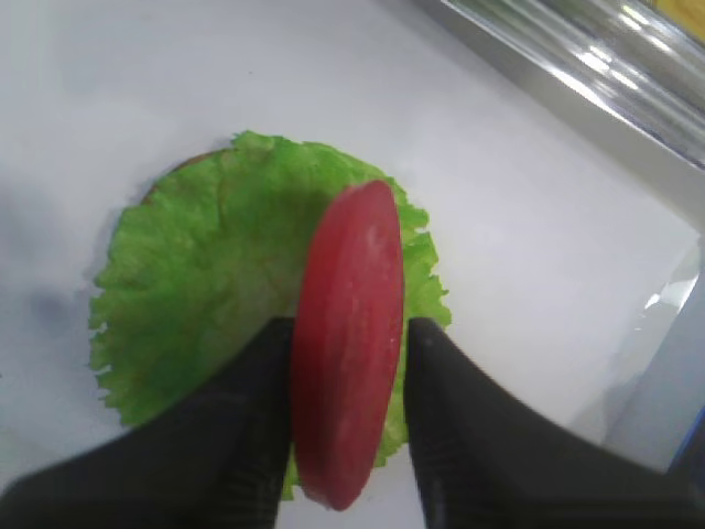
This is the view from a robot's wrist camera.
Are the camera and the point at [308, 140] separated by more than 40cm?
no

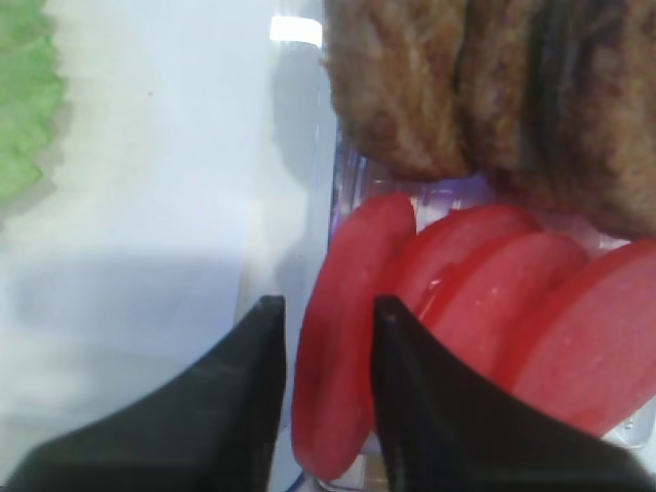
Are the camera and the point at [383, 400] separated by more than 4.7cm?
yes

